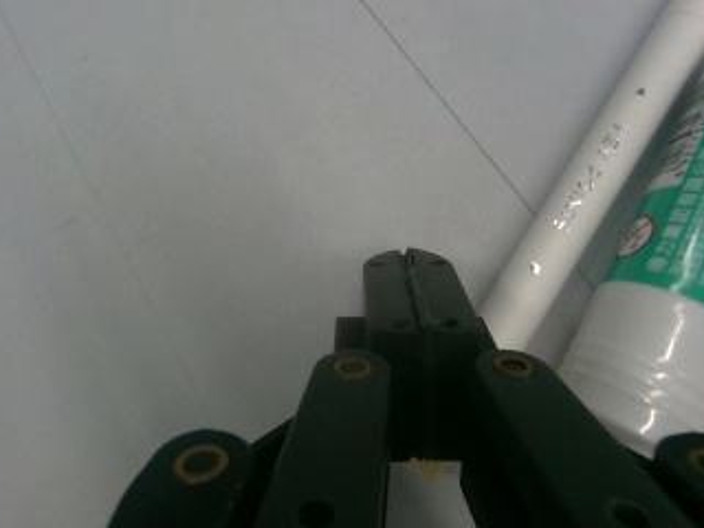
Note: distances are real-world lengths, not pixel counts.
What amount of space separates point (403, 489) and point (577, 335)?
0.167ft

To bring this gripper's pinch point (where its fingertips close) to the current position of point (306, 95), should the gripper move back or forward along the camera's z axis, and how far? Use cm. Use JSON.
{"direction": "forward", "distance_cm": 1.9}

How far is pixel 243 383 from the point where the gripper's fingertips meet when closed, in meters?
0.044

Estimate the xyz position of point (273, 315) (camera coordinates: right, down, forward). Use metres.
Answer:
(-0.019, 0.013, 0.119)

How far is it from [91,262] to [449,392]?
0.104 m

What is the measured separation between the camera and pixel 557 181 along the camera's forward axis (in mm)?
116

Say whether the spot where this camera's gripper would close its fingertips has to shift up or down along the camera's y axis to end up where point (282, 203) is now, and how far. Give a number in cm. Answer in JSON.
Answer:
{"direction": "up", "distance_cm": 2.2}

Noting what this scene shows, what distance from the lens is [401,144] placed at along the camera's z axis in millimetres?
124

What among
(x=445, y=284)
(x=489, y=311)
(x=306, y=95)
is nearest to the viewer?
(x=445, y=284)

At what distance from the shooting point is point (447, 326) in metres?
0.078

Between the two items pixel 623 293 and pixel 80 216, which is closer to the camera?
pixel 623 293

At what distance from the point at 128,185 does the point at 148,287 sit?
0.099 feet

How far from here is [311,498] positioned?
48 millimetres

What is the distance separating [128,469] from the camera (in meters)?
0.118

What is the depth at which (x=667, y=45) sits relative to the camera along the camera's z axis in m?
0.119

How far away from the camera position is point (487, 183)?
0.388 ft

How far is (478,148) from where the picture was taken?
0.396 feet

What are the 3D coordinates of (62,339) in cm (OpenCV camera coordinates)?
(-7.6, 2.0, 12.7)

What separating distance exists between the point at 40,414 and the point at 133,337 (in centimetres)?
3.1

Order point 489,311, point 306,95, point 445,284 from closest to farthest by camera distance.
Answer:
1. point 445,284
2. point 489,311
3. point 306,95

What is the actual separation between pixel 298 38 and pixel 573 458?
126 millimetres

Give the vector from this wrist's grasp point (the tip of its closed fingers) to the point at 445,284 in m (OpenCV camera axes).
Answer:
(0.006, -0.003, -0.025)

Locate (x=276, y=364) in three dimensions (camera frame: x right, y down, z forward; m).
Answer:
(-0.018, 0.024, 0.116)

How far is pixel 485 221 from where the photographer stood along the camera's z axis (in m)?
0.116

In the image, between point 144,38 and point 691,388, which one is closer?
point 691,388

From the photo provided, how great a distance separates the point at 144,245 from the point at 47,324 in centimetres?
3.4

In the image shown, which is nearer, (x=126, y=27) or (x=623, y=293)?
(x=623, y=293)
